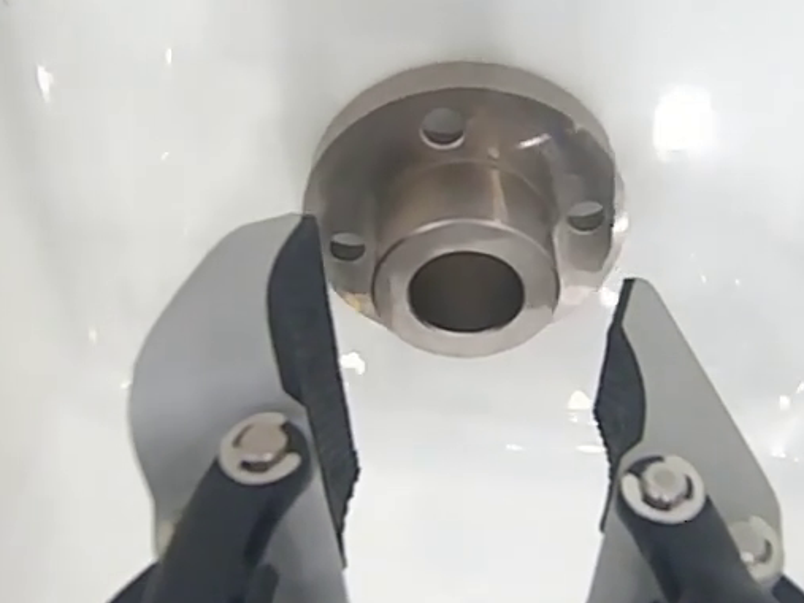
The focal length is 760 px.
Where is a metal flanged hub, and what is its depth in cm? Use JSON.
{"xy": [468, 199], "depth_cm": 12.3}
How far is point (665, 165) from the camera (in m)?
0.133
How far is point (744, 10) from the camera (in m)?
0.114
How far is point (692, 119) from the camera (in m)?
0.127
